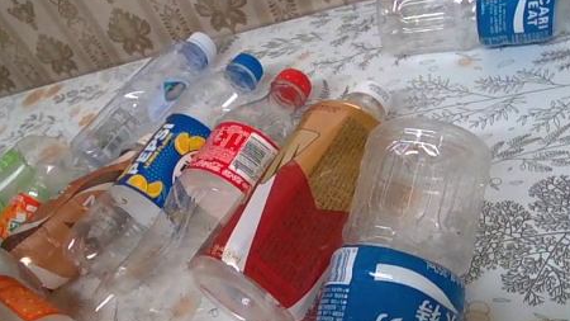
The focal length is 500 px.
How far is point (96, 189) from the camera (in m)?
0.39
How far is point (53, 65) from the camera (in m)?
0.74
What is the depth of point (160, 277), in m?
0.37
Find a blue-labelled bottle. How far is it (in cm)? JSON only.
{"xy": [393, 294], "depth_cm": 21.6}
